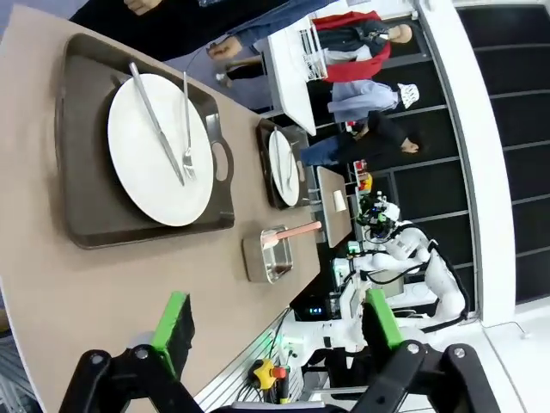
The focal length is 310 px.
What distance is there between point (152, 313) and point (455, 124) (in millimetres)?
3926

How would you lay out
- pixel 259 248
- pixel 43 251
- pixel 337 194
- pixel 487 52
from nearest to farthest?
pixel 43 251 < pixel 259 248 < pixel 337 194 < pixel 487 52

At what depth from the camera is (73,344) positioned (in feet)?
0.934

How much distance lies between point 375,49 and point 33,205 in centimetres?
255.0

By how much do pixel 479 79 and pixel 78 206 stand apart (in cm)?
415.4

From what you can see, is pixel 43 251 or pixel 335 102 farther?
pixel 335 102

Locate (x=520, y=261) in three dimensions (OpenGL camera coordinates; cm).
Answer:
(301.5, -62.2, -294.9)

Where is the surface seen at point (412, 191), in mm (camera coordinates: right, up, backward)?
(1745, 249, -3671)

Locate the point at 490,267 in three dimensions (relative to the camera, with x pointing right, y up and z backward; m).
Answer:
(2.585, -0.669, -3.076)

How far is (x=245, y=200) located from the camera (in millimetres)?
770

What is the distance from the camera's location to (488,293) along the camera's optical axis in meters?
3.075

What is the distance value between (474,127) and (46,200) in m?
3.964

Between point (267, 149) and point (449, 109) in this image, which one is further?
point (449, 109)

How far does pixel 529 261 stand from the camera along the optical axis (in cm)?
289.7

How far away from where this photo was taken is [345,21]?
7.233 feet

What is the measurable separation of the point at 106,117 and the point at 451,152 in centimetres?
394.8

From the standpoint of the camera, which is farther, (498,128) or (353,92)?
(498,128)

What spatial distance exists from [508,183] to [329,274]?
8.759 feet

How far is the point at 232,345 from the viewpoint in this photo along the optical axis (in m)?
0.595

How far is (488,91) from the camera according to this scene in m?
2.988

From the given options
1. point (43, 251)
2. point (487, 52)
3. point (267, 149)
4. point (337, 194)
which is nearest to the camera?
point (43, 251)

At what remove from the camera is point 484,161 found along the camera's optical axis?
10.073 ft

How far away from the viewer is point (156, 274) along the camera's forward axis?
0.444 meters
